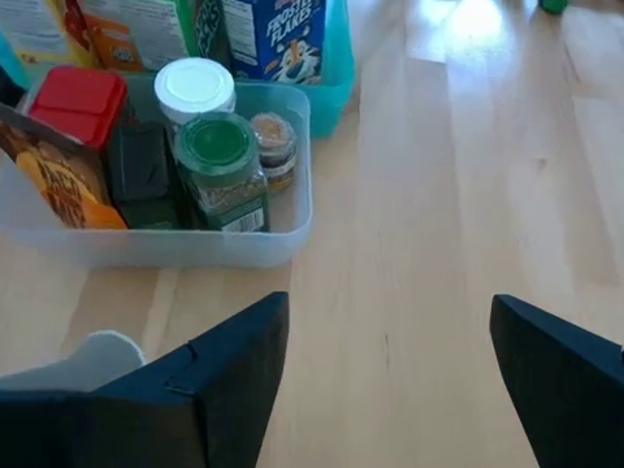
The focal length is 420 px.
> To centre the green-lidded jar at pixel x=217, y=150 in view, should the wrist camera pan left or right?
Left.
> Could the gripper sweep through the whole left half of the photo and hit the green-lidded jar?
Yes.
